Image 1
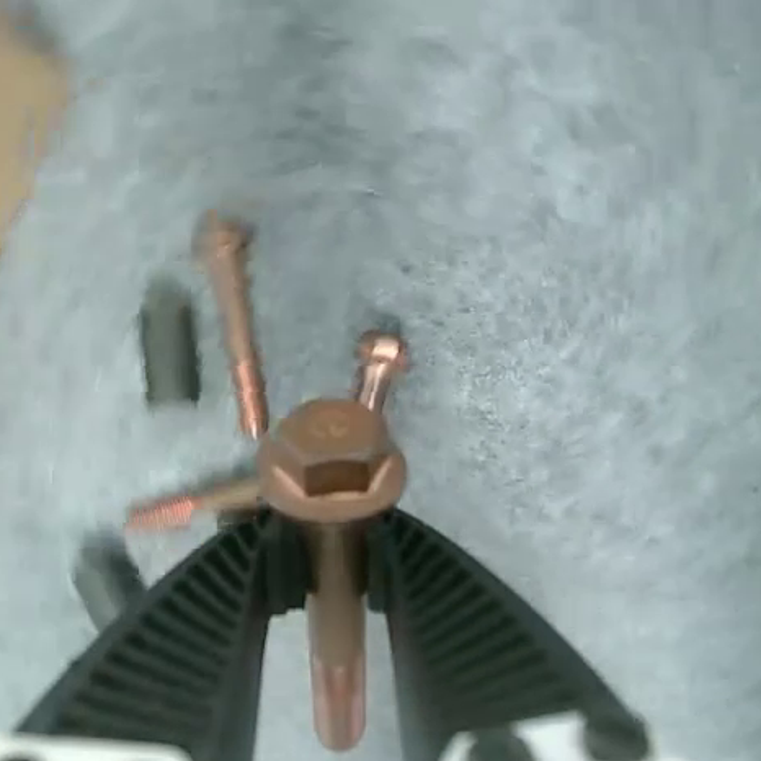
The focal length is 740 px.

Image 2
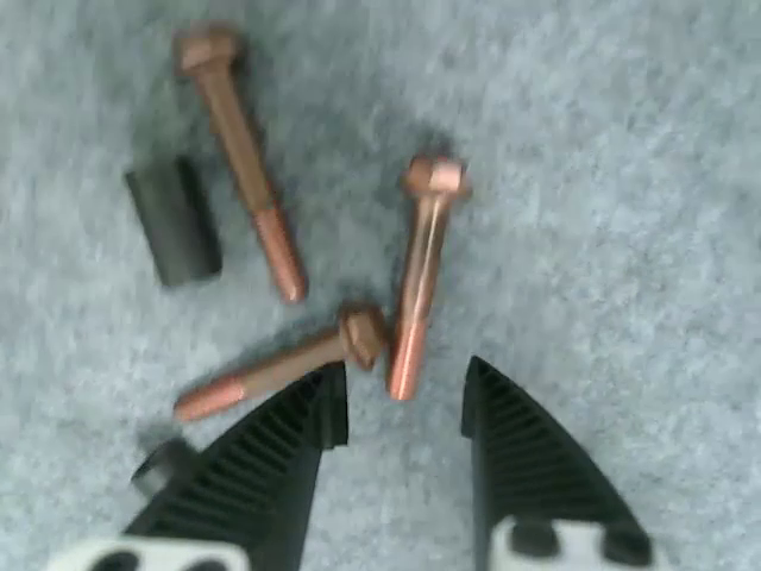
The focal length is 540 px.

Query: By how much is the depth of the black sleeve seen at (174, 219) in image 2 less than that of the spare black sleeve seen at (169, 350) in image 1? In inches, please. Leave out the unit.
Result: 4.0
